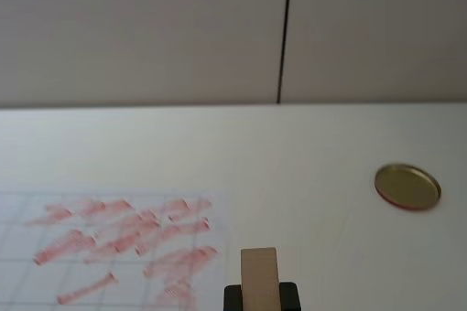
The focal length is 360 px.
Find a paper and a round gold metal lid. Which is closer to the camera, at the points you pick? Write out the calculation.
Paper: pixel (85, 288), depth ≈ 28.0 cm
Round gold metal lid: pixel (403, 184), depth ≈ 37.0 cm
Compare the depths: 28.0 < 37.0
Closer: paper
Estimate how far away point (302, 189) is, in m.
0.362
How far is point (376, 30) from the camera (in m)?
0.412
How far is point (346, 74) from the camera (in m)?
0.449
